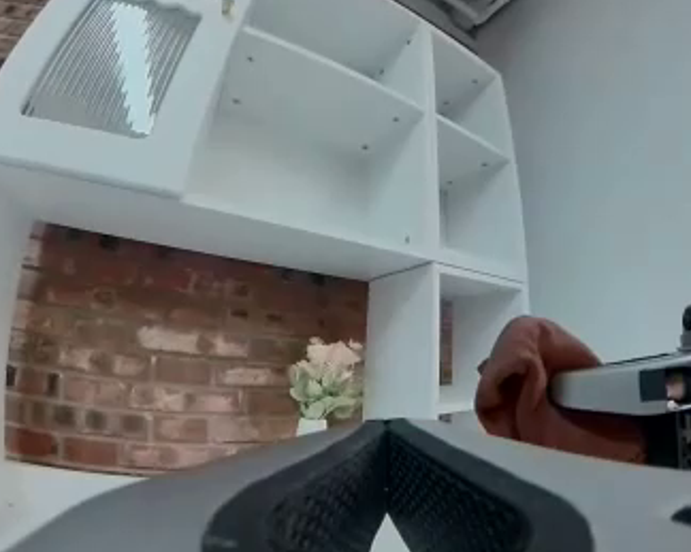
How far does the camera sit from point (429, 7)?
48.62 inches

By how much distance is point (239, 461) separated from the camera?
0.082m

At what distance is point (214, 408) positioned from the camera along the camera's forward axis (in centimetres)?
63.5

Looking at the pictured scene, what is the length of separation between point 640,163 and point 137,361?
1.399 meters

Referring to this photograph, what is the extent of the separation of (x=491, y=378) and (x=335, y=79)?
58.4cm

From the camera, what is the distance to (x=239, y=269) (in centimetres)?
70.6

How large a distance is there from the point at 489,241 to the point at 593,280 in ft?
1.348

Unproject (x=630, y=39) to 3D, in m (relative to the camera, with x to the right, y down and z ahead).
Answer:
(0.964, -0.821, 0.696)

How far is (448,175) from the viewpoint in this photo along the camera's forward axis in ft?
2.818

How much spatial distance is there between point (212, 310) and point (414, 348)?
42.5cm

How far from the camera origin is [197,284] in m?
0.661

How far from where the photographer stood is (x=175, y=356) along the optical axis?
0.619 meters

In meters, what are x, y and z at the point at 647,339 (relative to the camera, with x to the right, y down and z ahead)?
(0.817, 0.187, 0.658)

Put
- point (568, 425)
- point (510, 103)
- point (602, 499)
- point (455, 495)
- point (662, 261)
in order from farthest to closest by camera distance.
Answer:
point (510, 103) > point (662, 261) > point (568, 425) > point (455, 495) > point (602, 499)

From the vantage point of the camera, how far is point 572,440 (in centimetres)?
16.9

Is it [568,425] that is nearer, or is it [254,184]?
[568,425]

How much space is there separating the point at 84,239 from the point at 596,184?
4.547 feet

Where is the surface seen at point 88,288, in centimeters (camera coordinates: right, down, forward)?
(-51.2, 2.9, 56.0)

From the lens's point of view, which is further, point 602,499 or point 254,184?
point 254,184

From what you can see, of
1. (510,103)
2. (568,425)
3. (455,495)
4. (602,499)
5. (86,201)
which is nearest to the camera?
(602,499)

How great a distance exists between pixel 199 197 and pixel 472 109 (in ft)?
2.870

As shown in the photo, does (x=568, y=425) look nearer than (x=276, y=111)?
Yes

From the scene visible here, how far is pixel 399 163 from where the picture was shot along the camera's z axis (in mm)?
677
